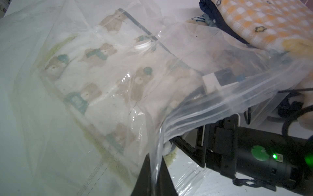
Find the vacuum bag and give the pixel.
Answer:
(212, 108)

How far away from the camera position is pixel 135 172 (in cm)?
19.2

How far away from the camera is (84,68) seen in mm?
251

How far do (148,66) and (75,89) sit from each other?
0.167 meters

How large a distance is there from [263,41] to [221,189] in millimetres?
266

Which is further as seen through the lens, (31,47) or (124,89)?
(31,47)

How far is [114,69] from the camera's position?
0.247 meters

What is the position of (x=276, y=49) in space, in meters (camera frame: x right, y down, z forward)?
(0.204, -0.074, 0.184)

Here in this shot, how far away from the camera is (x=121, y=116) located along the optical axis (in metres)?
0.215

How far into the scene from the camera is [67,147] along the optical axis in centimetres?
20.9

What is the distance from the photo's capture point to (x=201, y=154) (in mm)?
133

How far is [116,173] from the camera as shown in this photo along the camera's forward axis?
7.78 inches

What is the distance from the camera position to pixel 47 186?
0.613 feet

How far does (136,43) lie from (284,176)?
0.316 m

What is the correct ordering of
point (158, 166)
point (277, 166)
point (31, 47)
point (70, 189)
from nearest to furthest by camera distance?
point (158, 166)
point (277, 166)
point (70, 189)
point (31, 47)

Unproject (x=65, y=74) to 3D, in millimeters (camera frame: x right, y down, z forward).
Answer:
(-205, -47, 250)

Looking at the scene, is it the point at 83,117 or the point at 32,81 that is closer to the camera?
the point at 83,117

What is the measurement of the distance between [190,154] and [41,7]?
0.576 m
